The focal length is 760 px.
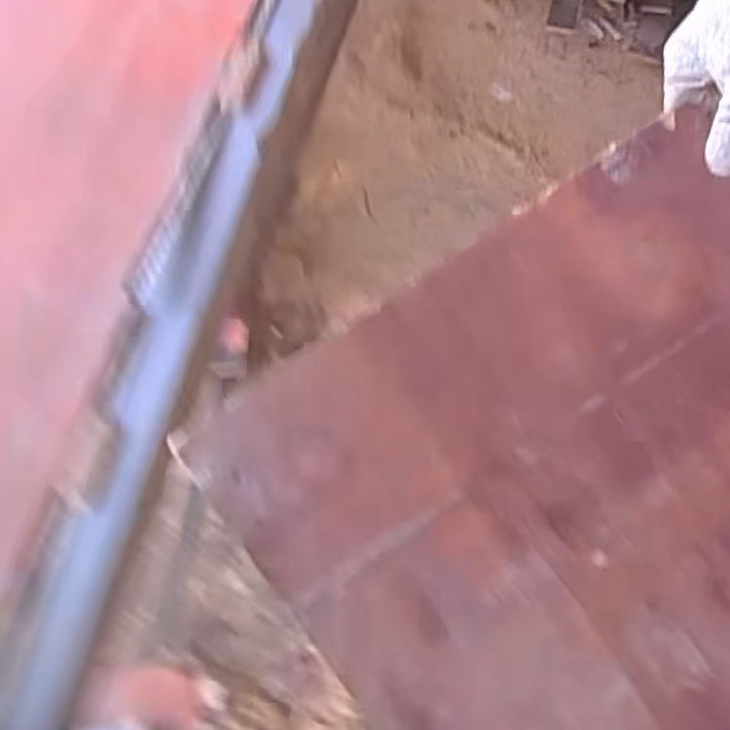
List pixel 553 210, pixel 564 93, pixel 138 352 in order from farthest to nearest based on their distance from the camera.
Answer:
1. pixel 564 93
2. pixel 138 352
3. pixel 553 210

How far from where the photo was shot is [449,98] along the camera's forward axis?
1540mm

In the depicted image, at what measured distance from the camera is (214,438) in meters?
0.466

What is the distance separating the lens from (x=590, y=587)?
0.449 meters

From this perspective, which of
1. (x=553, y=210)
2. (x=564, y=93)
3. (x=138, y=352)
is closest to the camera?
(x=553, y=210)

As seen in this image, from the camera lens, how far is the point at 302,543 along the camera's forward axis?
1.530ft

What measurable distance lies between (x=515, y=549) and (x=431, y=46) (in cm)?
134.5

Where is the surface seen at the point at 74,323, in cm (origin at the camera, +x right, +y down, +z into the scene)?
(-22.6, -3.9, 69.7)

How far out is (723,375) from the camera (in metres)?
0.428

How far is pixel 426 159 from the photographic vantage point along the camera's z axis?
154.2 centimetres

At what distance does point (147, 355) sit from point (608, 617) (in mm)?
408

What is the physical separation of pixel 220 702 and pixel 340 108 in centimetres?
106.6

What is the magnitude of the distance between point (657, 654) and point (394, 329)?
0.834 feet

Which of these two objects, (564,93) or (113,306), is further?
(564,93)

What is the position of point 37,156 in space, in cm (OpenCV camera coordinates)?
(-26.8, -18.4, 72.1)

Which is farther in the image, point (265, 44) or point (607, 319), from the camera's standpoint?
point (265, 44)

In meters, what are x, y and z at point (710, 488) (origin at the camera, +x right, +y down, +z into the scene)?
(0.211, 0.075, 0.434)

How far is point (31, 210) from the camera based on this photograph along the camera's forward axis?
28.25 inches

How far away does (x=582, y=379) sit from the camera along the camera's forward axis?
1.454 ft

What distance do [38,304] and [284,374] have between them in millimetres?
333

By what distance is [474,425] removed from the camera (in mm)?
452

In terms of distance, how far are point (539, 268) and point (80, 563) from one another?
1.342ft
